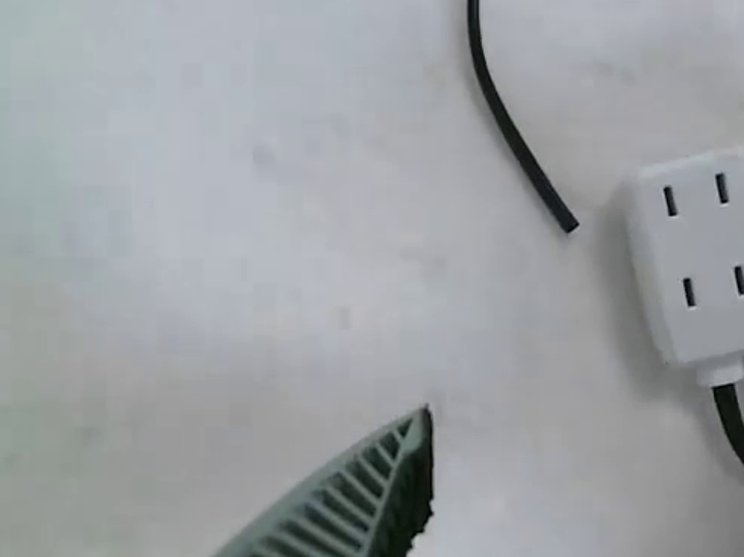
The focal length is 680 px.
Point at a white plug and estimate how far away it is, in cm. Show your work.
Position in the image: (694, 218)
Endpoints: (682, 160), (728, 383)
Span in the image = √((728 - 682)² + (383 - 160)²) = 228 px
Real span ≈ 5.5 cm
Depth = focal length · real span / span in the image = 680 · 5.5 / 228 = 16.4 cm
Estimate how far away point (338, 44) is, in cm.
18.2
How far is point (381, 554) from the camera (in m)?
0.093
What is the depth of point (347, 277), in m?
0.185
